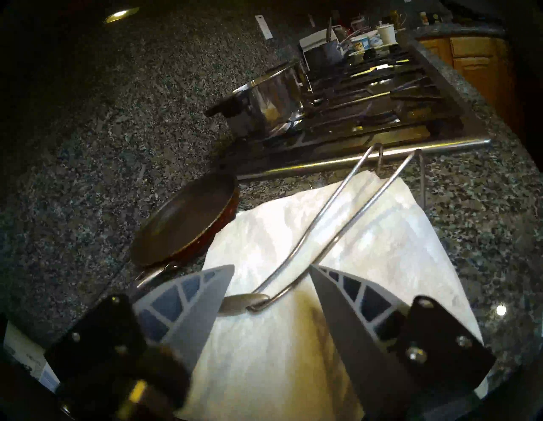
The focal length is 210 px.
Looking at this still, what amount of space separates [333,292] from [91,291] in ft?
1.439

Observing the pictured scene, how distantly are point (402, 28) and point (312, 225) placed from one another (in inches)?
87.52

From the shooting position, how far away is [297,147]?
0.335 metres

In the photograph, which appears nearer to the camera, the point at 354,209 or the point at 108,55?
the point at 354,209

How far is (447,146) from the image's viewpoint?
0.214 meters

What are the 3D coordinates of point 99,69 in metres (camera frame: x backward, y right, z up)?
(-0.320, -0.341, 0.282)

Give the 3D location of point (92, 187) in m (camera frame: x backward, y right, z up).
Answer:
(-0.332, -0.326, 0.044)

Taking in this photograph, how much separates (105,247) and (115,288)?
0.258ft

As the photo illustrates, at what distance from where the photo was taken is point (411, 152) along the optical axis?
0.237 m

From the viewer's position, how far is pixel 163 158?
0.450 meters

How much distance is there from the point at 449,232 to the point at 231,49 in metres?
0.786

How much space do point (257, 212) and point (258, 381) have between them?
13.6 centimetres

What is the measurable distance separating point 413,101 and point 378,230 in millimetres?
293

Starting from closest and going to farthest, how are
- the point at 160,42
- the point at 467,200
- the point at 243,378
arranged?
the point at 243,378
the point at 467,200
the point at 160,42

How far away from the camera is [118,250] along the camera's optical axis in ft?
1.210

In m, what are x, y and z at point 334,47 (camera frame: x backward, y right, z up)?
(-0.745, 0.258, 0.664)

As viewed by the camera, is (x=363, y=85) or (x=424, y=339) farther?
(x=363, y=85)

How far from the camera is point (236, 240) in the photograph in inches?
7.50

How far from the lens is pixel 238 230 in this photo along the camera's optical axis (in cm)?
19.9

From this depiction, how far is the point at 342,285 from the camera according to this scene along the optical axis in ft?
0.285

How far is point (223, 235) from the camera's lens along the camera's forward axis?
20.6 cm

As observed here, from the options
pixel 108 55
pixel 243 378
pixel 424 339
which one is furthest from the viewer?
pixel 108 55

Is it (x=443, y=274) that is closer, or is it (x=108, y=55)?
(x=443, y=274)
